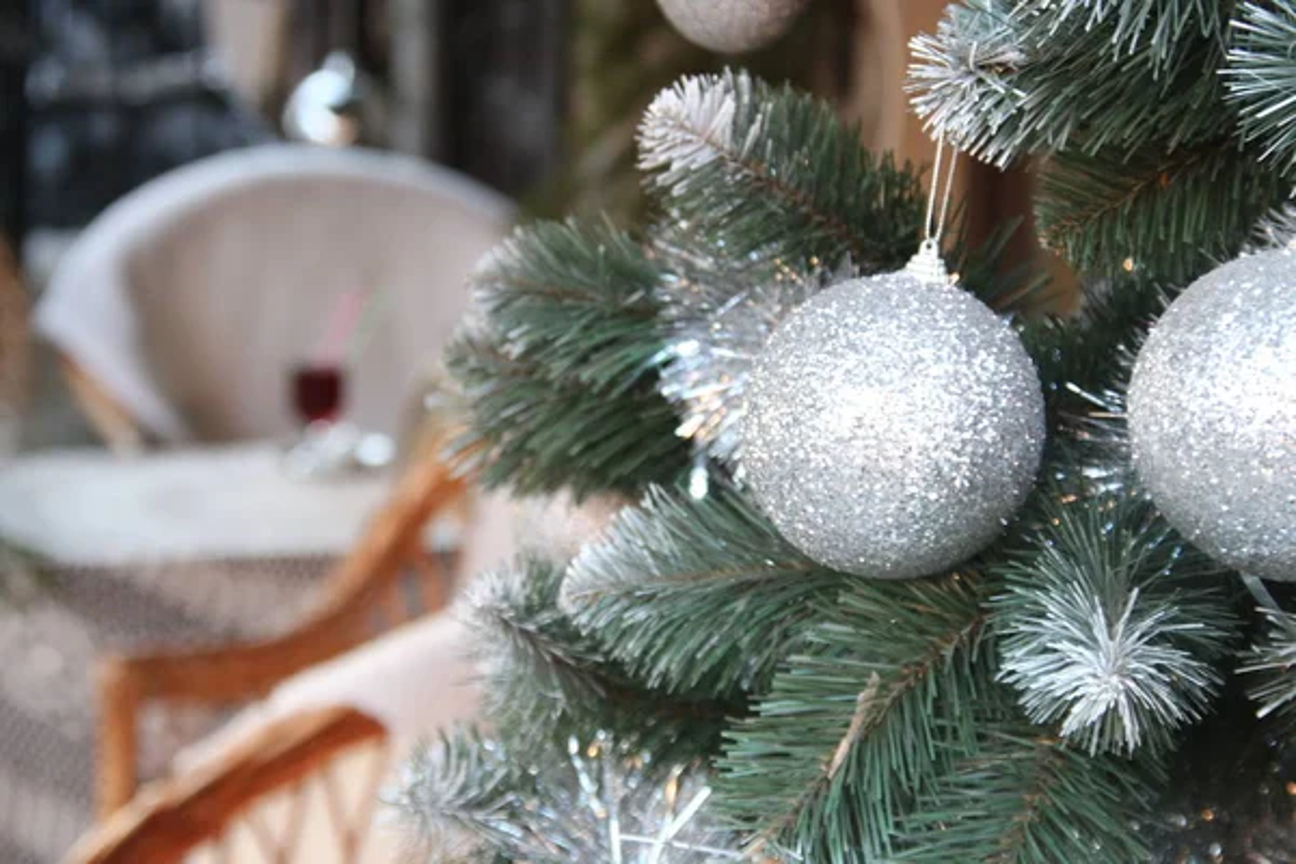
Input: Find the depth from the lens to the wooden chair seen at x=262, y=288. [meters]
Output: approximately 2.96 m
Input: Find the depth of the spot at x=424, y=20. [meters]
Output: approximately 3.88 m
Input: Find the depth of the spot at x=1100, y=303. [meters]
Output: approximately 0.90 m
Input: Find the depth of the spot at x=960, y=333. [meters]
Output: approximately 0.80 m
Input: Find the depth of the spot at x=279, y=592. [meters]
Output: approximately 1.86 m
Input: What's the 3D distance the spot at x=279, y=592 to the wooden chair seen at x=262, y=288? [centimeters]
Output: approximately 117 cm
